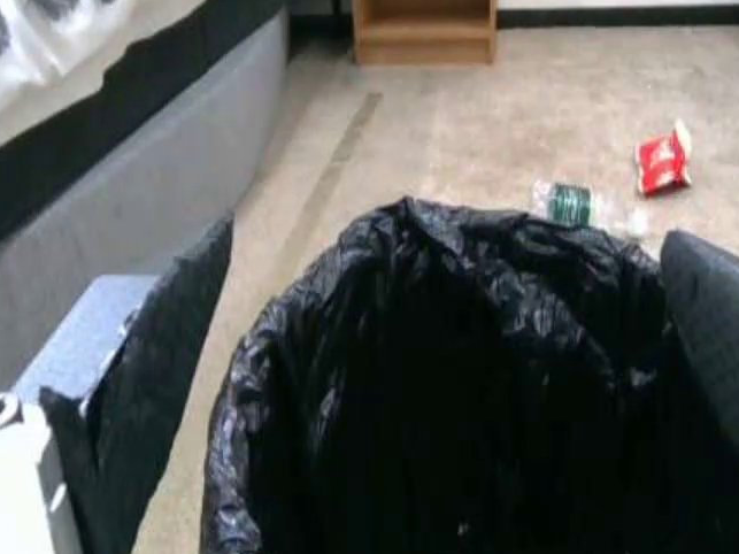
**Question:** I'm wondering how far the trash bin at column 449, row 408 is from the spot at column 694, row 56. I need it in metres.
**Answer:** It comes to 1.444m.

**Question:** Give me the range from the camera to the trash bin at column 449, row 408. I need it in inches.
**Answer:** Looks like 14.5in.

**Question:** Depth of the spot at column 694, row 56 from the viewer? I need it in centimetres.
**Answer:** 143.9cm, roughly.

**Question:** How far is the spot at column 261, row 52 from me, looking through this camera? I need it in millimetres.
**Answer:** Estimated at 1134mm.

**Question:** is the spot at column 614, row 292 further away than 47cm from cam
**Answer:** no

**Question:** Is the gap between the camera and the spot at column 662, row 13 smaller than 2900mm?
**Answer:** yes

